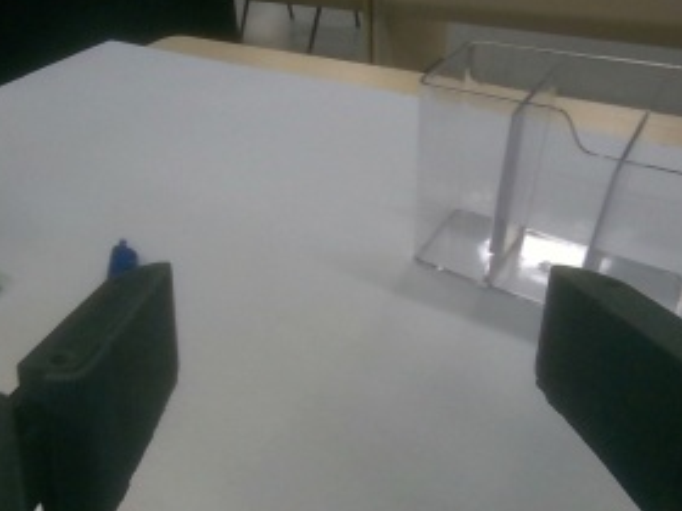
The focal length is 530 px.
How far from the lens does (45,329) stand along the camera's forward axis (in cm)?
26.7

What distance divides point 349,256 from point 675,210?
154 millimetres

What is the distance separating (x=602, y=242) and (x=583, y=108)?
0.07m

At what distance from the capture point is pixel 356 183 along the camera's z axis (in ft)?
1.18

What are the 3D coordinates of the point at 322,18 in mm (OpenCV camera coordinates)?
(-99, -1263, 2812)

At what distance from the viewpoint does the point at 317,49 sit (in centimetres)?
246.2

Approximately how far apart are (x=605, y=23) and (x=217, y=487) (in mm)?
1658

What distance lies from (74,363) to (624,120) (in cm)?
25.8

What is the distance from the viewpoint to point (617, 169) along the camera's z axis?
203 mm

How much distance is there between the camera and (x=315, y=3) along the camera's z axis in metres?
1.79

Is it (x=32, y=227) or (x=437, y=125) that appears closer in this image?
(x=437, y=125)

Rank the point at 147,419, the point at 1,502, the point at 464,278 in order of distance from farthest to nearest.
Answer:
the point at 464,278
the point at 147,419
the point at 1,502

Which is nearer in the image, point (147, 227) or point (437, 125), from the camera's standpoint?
point (437, 125)

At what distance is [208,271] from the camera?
0.30m

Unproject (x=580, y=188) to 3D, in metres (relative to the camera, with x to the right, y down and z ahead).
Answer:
(0.097, -0.027, 0.220)

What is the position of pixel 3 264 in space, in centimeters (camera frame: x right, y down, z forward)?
(-20.5, 0.5, 30.9)

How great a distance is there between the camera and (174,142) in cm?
41.9

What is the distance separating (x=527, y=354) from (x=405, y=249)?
9.0 cm

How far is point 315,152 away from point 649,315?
332 millimetres

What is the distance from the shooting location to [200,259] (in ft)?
1.00

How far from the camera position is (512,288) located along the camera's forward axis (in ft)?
0.89

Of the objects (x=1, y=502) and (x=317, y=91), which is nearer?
(x=1, y=502)

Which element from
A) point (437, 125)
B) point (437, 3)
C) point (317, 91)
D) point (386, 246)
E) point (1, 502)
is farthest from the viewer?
point (437, 3)
